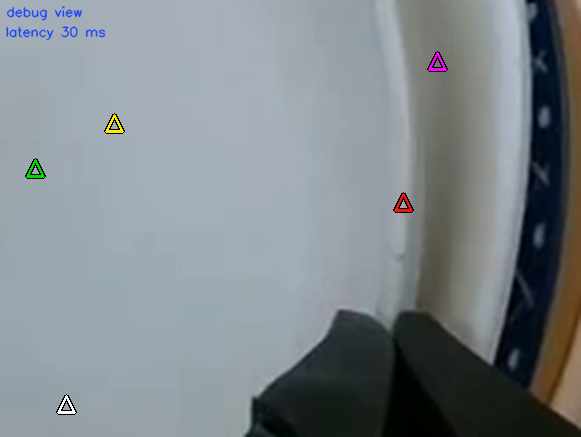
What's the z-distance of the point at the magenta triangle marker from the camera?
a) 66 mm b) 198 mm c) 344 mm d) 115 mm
d

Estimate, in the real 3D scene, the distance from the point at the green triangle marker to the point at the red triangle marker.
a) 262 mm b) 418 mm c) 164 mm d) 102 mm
d

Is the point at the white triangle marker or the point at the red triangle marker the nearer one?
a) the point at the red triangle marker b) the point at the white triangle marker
a

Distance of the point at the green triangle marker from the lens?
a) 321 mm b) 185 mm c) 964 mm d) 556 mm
b

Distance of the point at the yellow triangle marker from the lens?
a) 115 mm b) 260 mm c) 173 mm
c

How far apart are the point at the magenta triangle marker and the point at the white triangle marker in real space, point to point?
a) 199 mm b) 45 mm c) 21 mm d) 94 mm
d

